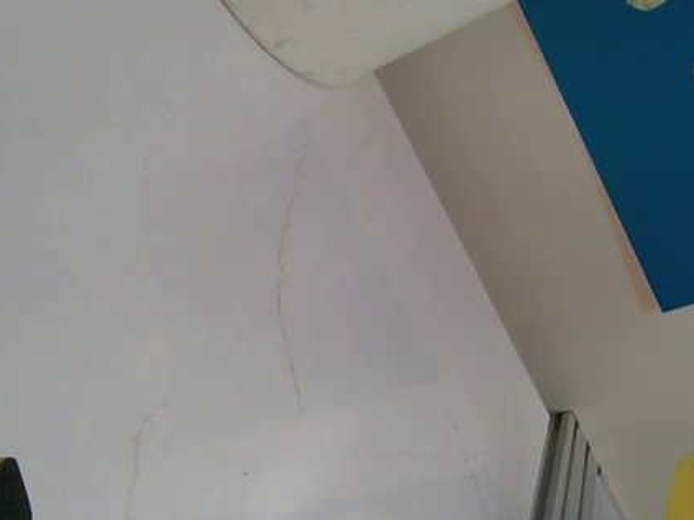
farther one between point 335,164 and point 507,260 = Point 507,260.
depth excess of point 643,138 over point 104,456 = 14 inches.
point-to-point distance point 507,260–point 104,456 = 20 inches.
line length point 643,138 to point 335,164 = 12 inches.
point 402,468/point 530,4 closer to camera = Point 402,468.
